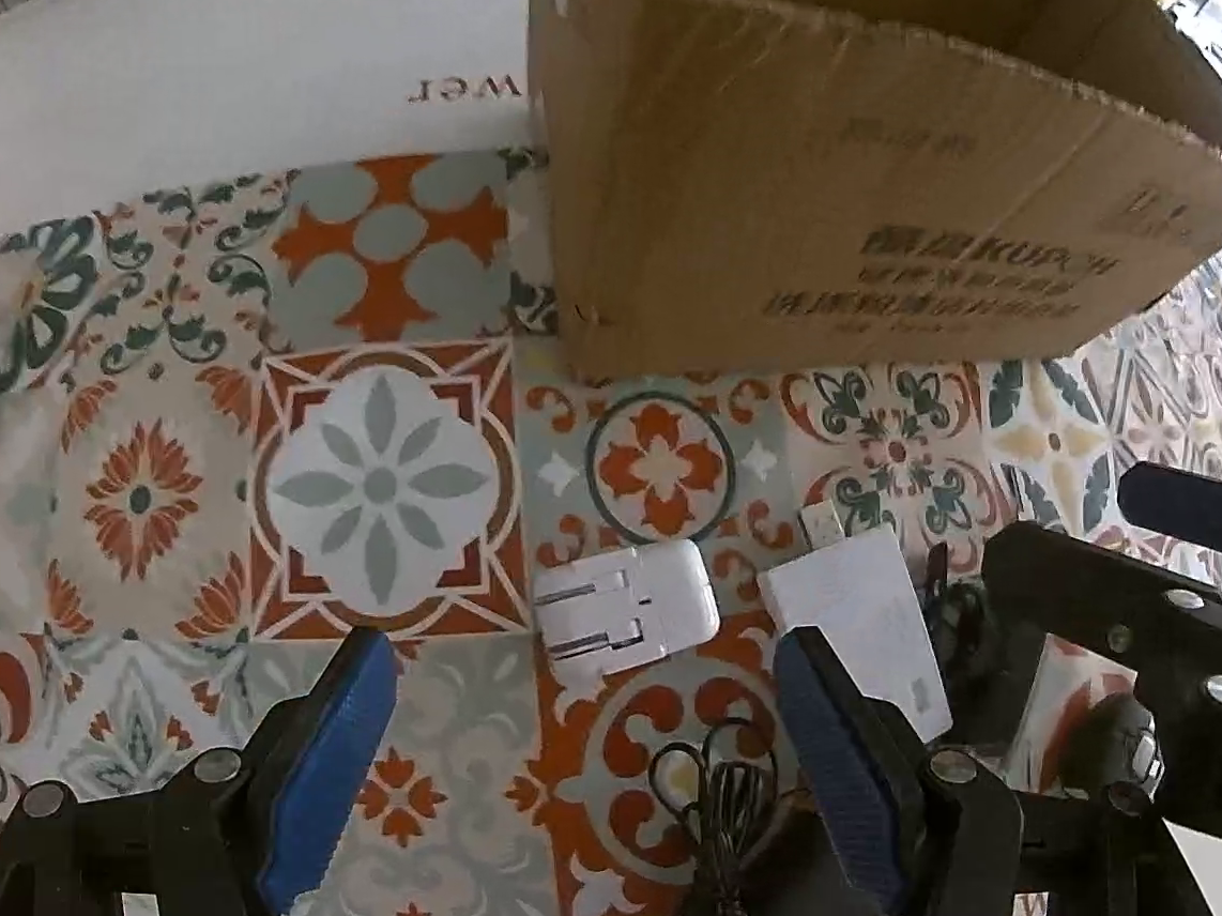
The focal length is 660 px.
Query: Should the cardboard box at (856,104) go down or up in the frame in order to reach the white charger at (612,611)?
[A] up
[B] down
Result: B
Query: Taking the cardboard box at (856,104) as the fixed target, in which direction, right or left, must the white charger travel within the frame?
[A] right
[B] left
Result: A
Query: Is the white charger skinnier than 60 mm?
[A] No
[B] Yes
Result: B
